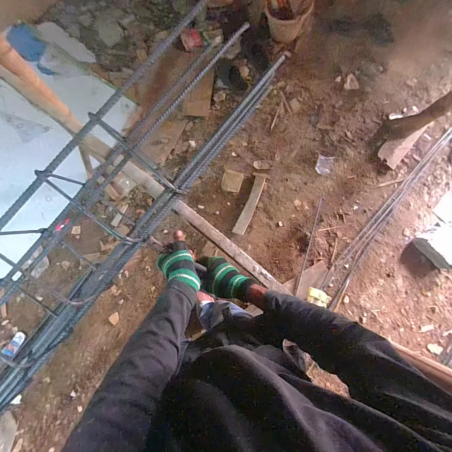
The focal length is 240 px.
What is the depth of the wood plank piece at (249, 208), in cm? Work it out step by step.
Edge pixels: (262, 174), (237, 234)
Real size ≈ 38.0 cm
Size in the image = √((262 − 237)² + (234 − 174)²) = 65 px
Depth = focal length × real size ÷ size in the image = 240 × 38.0 ÷ 65 = 140.3 cm
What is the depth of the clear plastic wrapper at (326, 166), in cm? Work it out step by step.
Edge pixels: (326, 156), (322, 175)
Real size ≈ 11.8 cm
Size in the image = √((326 − 322)² + (175 − 156)²) = 19 px
Depth = focal length × real size ÷ size in the image = 240 × 11.8 ÷ 19 = 149.1 cm
